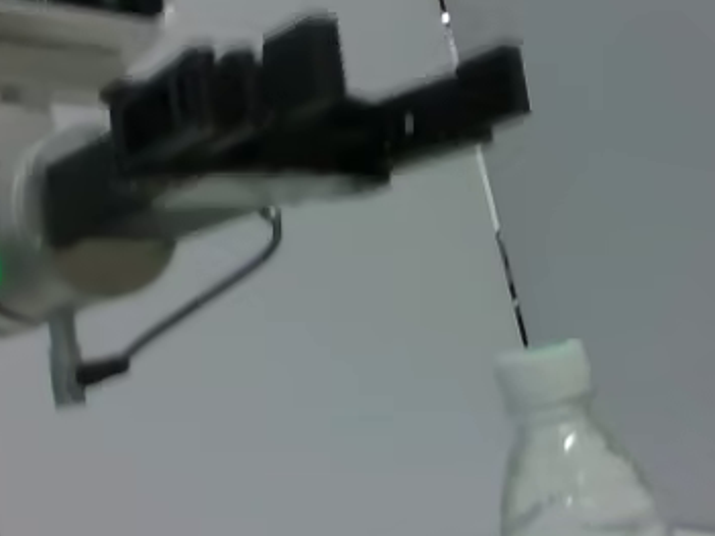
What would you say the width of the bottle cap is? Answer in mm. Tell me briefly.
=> A gripper closing on the bottle cap needs an opening of about 19 mm.
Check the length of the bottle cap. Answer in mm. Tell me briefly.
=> Tip to tip, the bottle cap measures about 32 mm.
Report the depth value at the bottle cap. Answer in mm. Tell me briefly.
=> The z-distance from the camera to the bottle cap is 419 mm.
